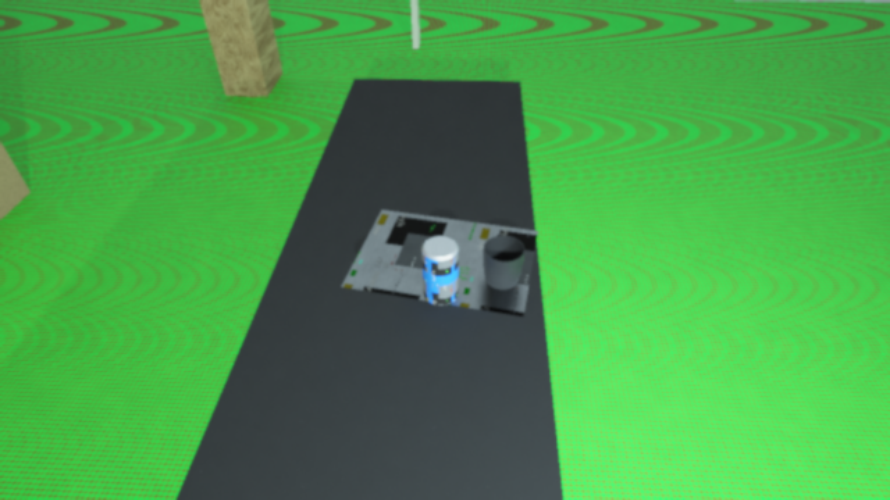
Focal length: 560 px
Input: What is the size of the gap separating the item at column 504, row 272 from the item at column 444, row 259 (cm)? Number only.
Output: 5.8
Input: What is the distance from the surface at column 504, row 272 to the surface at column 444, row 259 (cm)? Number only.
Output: 13.7
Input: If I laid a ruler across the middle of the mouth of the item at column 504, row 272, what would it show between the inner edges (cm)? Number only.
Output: 7.6
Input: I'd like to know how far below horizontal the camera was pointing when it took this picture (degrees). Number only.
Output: 41
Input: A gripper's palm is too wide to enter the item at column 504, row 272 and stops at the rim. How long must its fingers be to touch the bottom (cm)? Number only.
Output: 7.4
